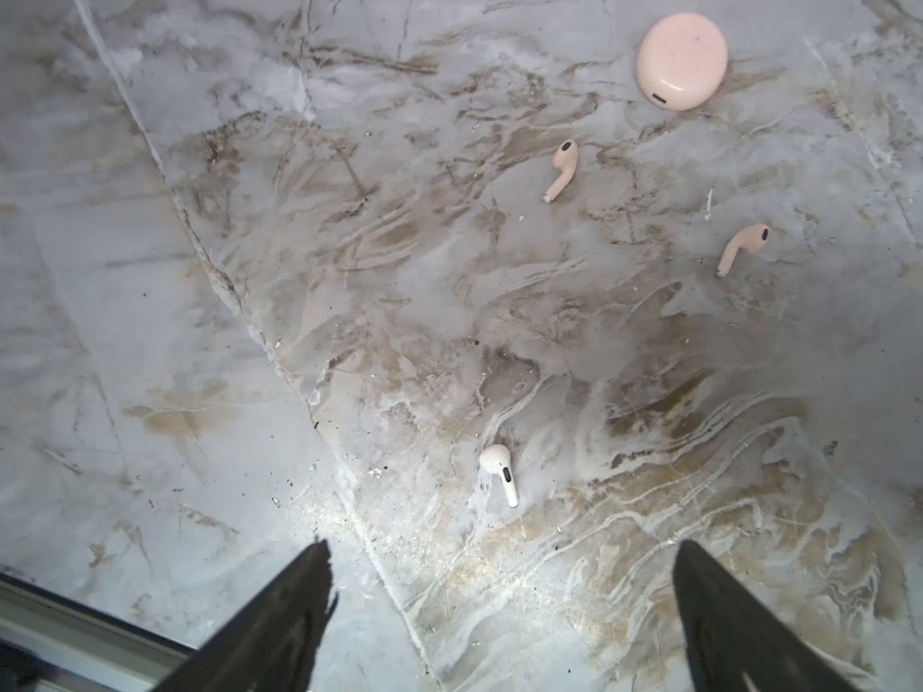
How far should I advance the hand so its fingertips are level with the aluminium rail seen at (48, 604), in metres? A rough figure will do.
0.07
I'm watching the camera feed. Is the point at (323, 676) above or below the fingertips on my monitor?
below
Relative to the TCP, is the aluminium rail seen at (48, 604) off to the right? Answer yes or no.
no
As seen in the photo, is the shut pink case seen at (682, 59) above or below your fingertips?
above
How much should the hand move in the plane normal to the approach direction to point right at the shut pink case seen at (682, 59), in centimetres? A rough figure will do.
right: 10 and up: 12
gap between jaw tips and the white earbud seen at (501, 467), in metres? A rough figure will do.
0.11
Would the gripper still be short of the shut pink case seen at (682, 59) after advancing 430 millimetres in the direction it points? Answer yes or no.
no
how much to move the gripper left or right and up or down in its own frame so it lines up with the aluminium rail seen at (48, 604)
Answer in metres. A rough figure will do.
left: 0.24 and down: 0.13
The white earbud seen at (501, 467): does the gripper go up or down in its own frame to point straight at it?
down
